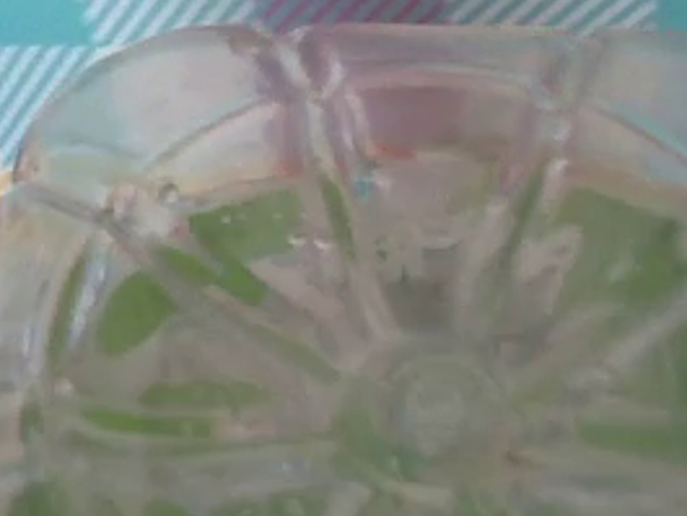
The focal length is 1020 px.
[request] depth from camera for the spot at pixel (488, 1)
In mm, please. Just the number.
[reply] 420
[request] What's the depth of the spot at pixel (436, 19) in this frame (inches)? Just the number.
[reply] 17.1
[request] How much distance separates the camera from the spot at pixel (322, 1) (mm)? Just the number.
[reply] 441
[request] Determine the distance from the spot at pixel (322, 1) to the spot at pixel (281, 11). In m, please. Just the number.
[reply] 0.021
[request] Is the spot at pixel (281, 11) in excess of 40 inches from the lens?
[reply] No.
